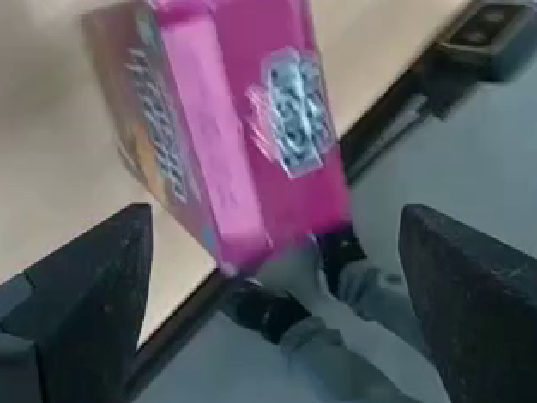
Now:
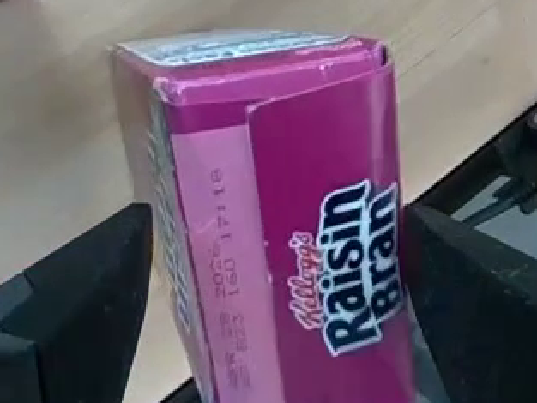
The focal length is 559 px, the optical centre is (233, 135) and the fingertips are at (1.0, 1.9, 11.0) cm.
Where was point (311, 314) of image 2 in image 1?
[272, 148]
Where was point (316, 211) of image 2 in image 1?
[265, 74]
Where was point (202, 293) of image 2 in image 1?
[192, 146]
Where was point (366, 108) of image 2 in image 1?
[288, 0]
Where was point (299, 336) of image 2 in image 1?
[266, 166]
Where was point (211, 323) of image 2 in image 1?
[204, 164]
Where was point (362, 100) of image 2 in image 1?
out of view
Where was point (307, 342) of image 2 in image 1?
[272, 169]
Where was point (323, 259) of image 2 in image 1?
[273, 107]
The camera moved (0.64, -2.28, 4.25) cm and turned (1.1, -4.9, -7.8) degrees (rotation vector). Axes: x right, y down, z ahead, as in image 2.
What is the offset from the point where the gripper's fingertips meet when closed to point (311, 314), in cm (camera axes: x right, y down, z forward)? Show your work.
In image 1: (272, 148)
Lens distortion: small
Corrected for the turn = (272, 148) rotated by (-1.1, 4.9, 7.8) degrees = (317, 167)
Shift in y = 167 - 314 = -147 px
Pixels from centre = 167 - 135 = 32 px
Depth = (focal length * move down - pixels from centre * move ahead) / shift = (559 * (-2.28) - 32 * 4.25) / (-147) = (-1274.52 - 136) / (-147) = -1410.52 / (-147) = 9.6 cm
Right of the camera = (x - centre x) * depth / focal length = (311 - 233) * 9.6 / 559 = 1.3 cm
Down from the camera = (y - centre y) * depth / focal length = (314 - 135) * 9.6 / 559 = 3.1 cm
Offset = (right, down, depth) - fingertips = (1.3, 3.1, 9.6) - (1.0, 1.9, 11.0) = (0.3, 1.2, -1.4) cm
Between the fingers? yes
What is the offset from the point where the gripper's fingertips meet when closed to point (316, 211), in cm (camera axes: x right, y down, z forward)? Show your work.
In image 1: (265, 74)
Lens distortion: small
Corrected for the turn = (265, 74) rotated by (-1.1, 4.9, 7.8) degrees = (320, 93)
Shift in y = 93 - 211 = -118 px
Pixels from centre = 93 - 135 = -42 px
Depth = (focal length * move down - pixels from centre * move ahead) / shift = (559 * (-2.28) - (-42) * 4.25) / (-118) = (-1274.52 - (-178.5)) / (-118) = -1096.02 / (-118) = 9.3 cm
Right of the camera = (x - centre x) * depth / focal length = (316 - 233) * 9.3 / 559 = 1.4 cm
Down from the camera = (y - centre y) * depth / focal length = (211 - 135) * 9.3 / 559 = 1.3 cm
Offset = (right, down, depth) - fingertips = (1.4, 1.3, 9.3) - (1.0, 1.9, 11.0) = (0.4, -0.6, -1.7) cm
Between the fingers? maybe
